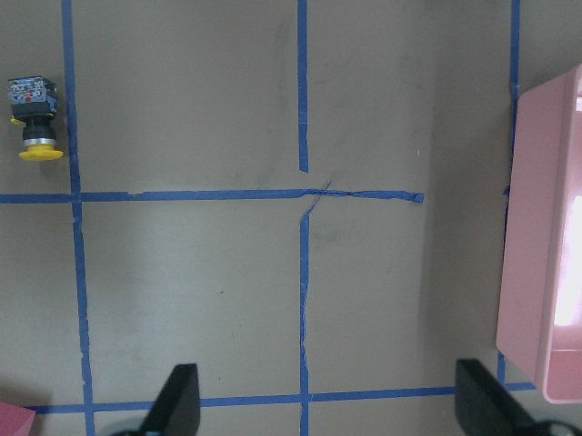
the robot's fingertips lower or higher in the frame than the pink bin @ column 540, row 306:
lower
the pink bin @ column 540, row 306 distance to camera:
0.42 meters
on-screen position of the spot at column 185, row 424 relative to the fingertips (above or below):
below
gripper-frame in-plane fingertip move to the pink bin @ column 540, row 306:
0.23 meters right, 0.06 meters down
